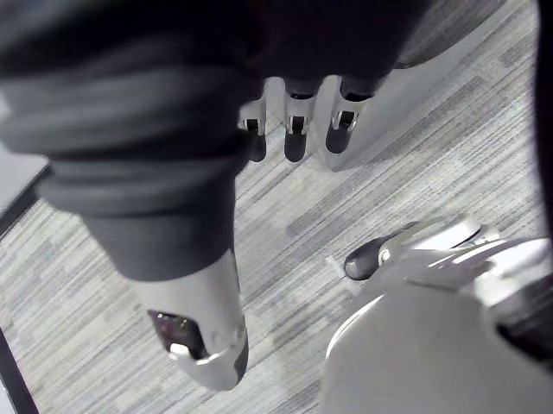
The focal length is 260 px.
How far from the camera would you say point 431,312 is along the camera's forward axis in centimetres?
14.7

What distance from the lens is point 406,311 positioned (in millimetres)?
162

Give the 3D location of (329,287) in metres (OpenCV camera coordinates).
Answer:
(0.132, 0.159, 0.577)

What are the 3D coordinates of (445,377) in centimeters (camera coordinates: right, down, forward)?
(7.4, 6.8, 10.9)

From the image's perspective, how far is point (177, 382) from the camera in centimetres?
66.6

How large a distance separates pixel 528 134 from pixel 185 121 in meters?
0.697

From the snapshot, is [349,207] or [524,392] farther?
[349,207]

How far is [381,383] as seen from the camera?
0.416 feet

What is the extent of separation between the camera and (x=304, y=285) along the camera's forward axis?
59.3 centimetres

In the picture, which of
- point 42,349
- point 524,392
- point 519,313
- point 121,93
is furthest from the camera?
point 42,349

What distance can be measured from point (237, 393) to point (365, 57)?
738mm

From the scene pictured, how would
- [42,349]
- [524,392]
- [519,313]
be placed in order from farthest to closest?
[42,349] → [519,313] → [524,392]

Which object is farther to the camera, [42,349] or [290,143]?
[42,349]

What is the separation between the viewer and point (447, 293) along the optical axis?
15.5cm

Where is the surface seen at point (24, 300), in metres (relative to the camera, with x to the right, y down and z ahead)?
(-0.787, 0.272, 0.824)

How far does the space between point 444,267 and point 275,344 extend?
0.509m

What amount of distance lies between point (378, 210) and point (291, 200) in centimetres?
19.0

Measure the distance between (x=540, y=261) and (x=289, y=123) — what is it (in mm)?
171

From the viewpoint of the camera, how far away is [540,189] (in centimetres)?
48.4

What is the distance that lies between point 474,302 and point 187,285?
15.0 cm

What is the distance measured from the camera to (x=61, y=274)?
30.71 inches

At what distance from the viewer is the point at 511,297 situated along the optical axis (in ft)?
0.416

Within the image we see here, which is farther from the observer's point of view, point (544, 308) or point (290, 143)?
point (290, 143)
